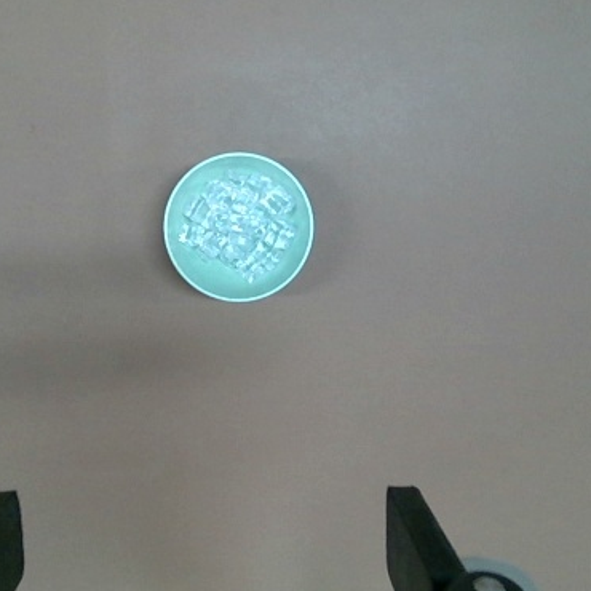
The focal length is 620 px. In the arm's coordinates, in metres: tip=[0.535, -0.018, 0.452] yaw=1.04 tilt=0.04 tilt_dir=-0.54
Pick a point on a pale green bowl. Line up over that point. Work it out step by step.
Pale green bowl: at (206, 275)
Going straight down, the gripper lands at: (229, 267)
Gap right in the picture: about -0.021 m
Gap up in the picture: about -0.006 m
Picture right, in the arm's axes = (cos(yaw), sin(yaw)) = (cos(1.04), sin(1.04)) = (0.506, 0.862)
Picture up, in the arm's axes = (-sin(yaw), cos(yaw)) = (-0.862, 0.506)
Move = gap right * picture right + gap up * picture up = -0.021 * (0.506, 0.862) + (-0.006) * (-0.862, 0.506) = (-0.005, -0.021) m
New position = tip + move = (0.535, -0.018) + (-0.005, -0.021) = (0.530, -0.039) m
Distance to move = sqrt((-0.005)^2 + (-0.021)^2) = 0.022 m
Lined up before the move (within 0.02 m)? 0.022 >= 0.02, so no
